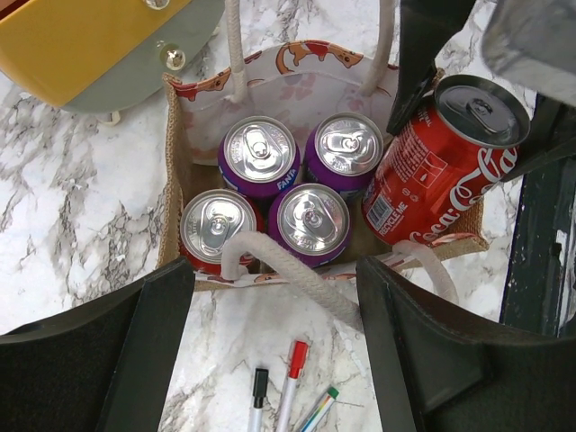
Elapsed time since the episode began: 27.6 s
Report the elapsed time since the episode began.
27.6 seconds
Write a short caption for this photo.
Gripper holding a soda can over a bag
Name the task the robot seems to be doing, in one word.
Packing
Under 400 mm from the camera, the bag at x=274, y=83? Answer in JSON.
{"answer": true}
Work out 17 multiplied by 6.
102
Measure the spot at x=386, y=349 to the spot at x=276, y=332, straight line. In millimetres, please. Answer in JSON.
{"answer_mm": 262}
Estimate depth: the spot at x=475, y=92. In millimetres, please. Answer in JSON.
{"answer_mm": 193}
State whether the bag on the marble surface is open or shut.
Open
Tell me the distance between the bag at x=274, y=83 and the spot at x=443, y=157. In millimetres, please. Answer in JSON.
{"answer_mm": 155}
